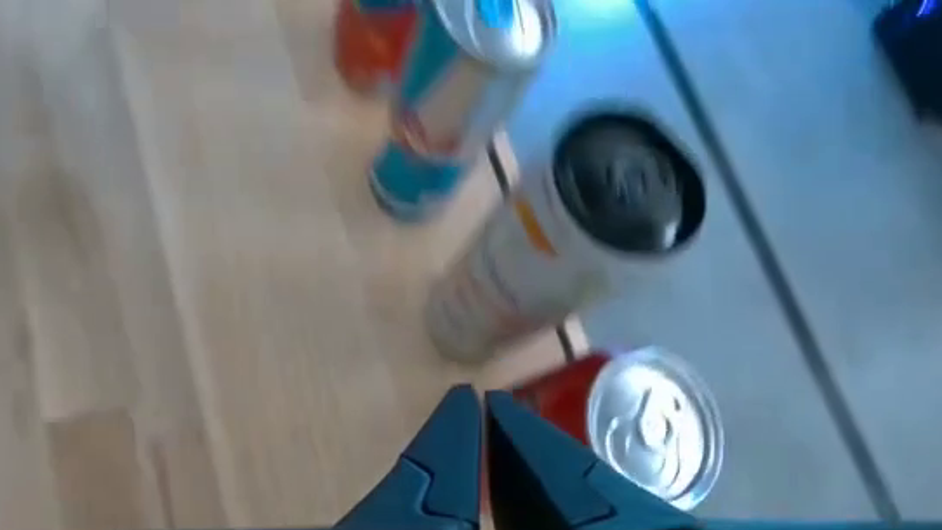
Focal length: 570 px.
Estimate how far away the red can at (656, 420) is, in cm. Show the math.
True size: about 6.1 cm
Edges: (573, 362), (721, 466)
Size in the image = sqrt((721 - 573)^2 + (466 - 362)^2) = 181 px
Distance = focal length * true size / size in the image = 570 * 6.1 / 181 = 19.2 cm
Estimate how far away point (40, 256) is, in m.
0.31
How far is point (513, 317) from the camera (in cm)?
22.9
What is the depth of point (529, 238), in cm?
19.2
